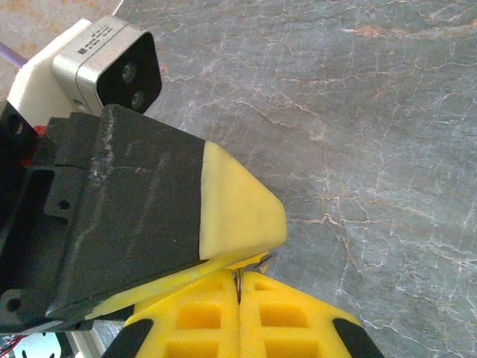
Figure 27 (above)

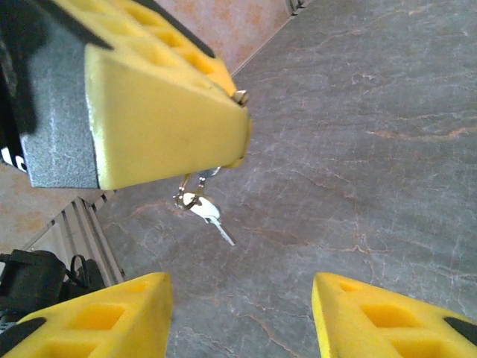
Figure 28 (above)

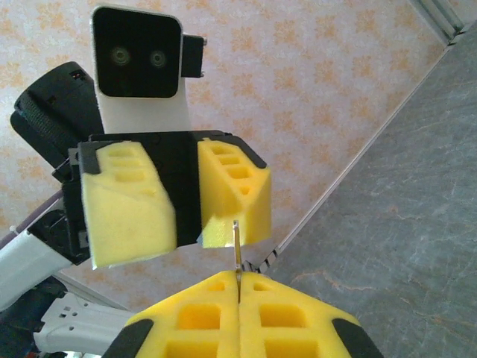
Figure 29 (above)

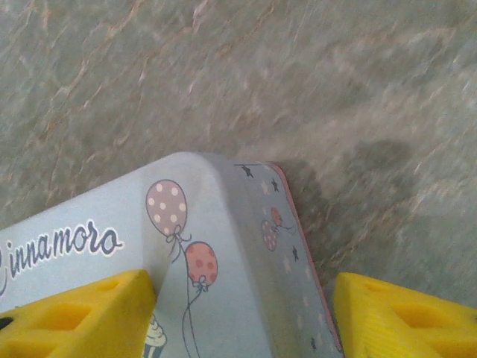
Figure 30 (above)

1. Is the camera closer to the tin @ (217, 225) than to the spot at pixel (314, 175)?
yes
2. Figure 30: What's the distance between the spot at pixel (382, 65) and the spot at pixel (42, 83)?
Roughly 23.9 cm.
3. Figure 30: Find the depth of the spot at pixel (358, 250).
Estimated at 13.7 cm.
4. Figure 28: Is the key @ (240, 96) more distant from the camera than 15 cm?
no
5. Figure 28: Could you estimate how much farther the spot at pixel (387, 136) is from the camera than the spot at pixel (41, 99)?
Roughly 30.7 cm farther from the camera.
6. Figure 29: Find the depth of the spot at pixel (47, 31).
Maybe 55.1 cm.
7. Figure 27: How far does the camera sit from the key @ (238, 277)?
It's 8.5 cm away.
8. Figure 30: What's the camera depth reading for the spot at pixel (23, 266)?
Looks like 12.5 cm.
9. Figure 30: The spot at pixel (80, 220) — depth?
Roughly 11.0 cm from the viewpoint.
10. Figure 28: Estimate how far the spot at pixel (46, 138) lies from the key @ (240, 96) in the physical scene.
Straight line: 5.4 cm.
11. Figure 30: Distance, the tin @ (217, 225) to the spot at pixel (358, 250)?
roughly 8.5 cm
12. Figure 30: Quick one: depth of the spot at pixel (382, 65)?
13.0 cm.
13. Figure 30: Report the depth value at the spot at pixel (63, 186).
The depth is 21.8 cm.
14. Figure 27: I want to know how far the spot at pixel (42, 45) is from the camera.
Approximately 48.9 cm.
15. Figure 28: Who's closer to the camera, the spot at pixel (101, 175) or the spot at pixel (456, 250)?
Should be the spot at pixel (101, 175).
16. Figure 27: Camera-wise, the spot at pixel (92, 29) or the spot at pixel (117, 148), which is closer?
The spot at pixel (117, 148) is nearer.
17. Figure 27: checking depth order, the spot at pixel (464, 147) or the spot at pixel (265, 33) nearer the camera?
It looks like the spot at pixel (464, 147) is nearer.
